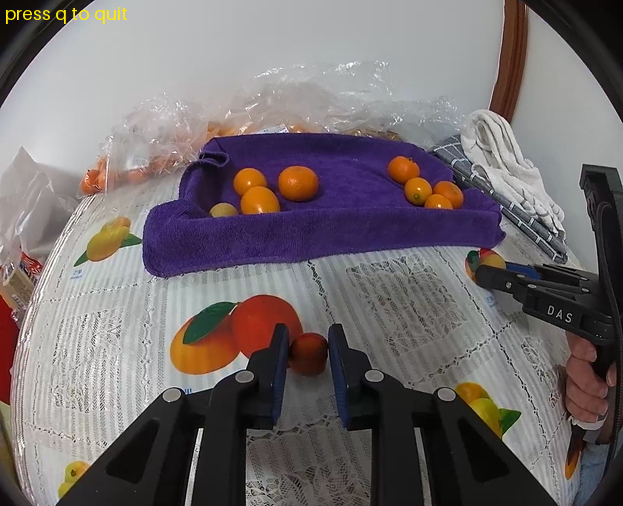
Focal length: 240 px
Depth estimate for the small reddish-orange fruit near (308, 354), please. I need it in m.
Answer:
0.112 m.
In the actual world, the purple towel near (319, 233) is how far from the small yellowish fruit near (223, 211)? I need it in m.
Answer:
0.079 m.
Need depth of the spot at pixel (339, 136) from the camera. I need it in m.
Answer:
0.312 m.
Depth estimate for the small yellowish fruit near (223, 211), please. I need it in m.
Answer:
0.179 m.
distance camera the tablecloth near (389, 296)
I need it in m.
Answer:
0.166 m.
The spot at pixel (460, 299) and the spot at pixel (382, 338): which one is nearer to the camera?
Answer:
The spot at pixel (382, 338).
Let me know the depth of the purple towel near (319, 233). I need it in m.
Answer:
0.171 m.
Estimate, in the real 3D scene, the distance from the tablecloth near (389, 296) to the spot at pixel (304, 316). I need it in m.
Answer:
0.065 m.
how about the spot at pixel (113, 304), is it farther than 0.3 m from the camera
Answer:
No.
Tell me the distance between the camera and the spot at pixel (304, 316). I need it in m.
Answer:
0.150 m.
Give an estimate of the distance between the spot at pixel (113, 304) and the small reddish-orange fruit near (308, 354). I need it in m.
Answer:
0.150 m.
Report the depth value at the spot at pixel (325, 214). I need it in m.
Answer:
0.165 m.
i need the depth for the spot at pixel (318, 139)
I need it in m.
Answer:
0.307 m.
